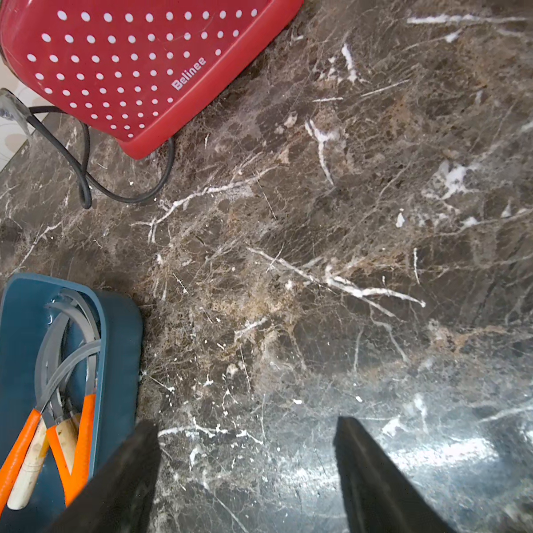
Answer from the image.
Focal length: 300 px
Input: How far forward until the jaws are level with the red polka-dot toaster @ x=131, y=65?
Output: 27.4 centimetres
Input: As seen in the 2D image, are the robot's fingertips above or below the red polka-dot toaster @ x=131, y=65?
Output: below
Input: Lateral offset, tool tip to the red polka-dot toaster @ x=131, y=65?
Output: 11.5 centimetres left
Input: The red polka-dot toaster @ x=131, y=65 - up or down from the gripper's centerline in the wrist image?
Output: up
